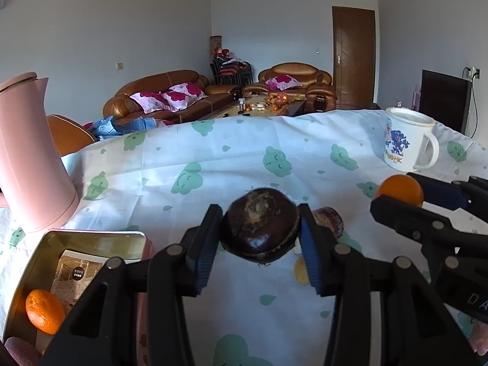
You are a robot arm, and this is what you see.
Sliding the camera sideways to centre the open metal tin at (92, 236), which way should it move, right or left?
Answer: Left.
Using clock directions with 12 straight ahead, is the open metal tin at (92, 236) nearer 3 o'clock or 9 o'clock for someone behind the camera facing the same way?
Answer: 9 o'clock.
